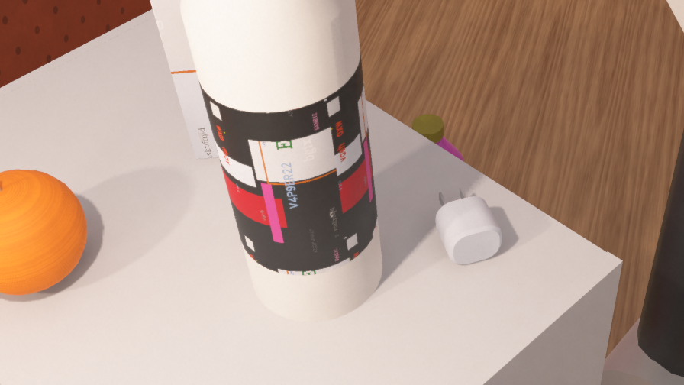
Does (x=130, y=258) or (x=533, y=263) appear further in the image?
(x=130, y=258)

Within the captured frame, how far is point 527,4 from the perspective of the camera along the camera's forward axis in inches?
50.75

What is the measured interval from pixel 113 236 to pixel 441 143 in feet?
1.32

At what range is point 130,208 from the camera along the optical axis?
57.7 centimetres

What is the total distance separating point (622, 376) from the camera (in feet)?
2.28

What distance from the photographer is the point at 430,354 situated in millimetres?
476

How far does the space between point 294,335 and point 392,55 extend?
79.3cm

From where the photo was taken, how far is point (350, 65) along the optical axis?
40.2 centimetres

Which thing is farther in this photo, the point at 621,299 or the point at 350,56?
the point at 621,299

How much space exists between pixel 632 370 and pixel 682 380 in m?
0.04

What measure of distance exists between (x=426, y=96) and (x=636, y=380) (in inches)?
22.02

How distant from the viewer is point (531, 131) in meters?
1.10

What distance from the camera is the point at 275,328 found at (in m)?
0.50

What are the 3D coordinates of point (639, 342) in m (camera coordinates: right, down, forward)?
(0.232, 0.117, 0.707)

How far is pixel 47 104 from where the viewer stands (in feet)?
2.18

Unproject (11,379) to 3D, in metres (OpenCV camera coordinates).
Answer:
(-0.179, 0.101, 0.492)

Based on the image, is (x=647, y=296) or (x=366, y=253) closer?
(x=366, y=253)
